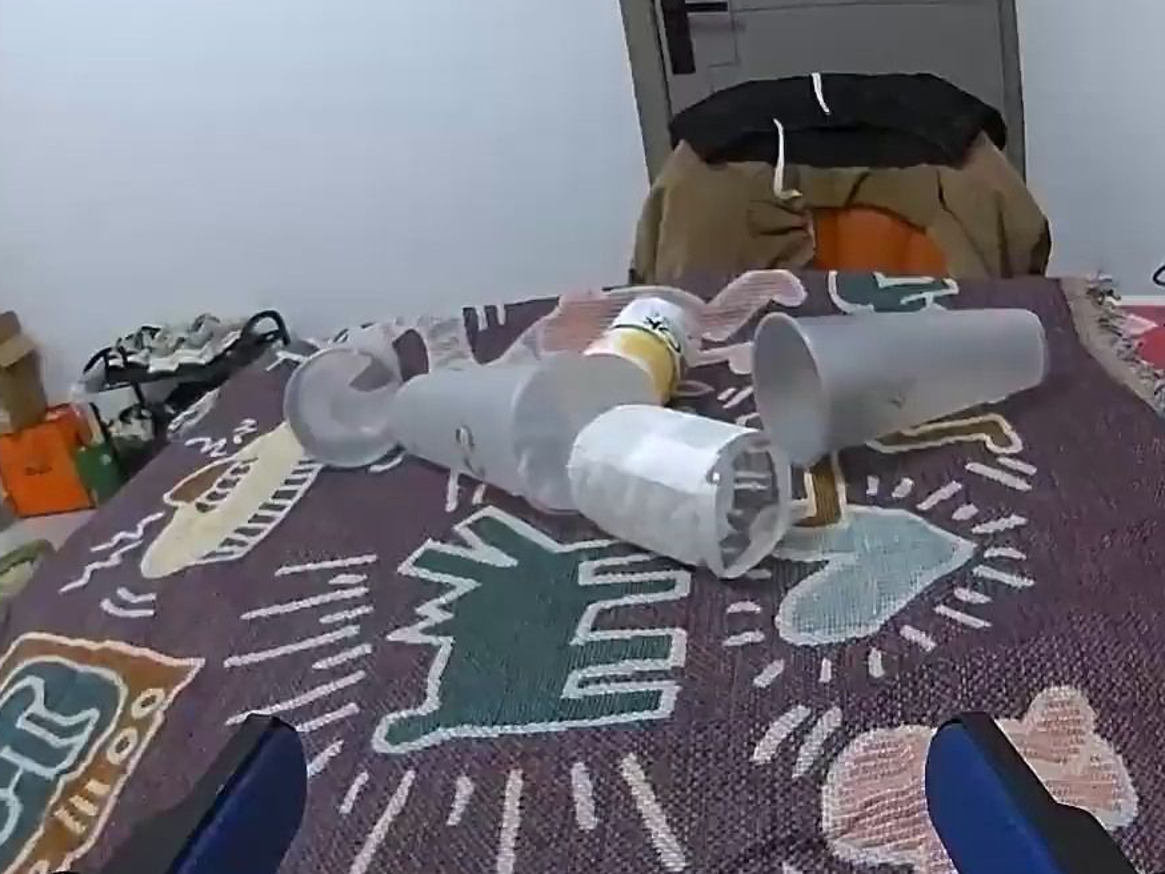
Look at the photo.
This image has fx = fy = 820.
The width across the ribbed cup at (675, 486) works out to 67 millimeters.
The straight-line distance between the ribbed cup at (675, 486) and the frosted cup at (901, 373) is 160 millimeters.
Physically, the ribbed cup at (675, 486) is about 114 millimeters in length.
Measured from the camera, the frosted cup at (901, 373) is 430 millimeters away.
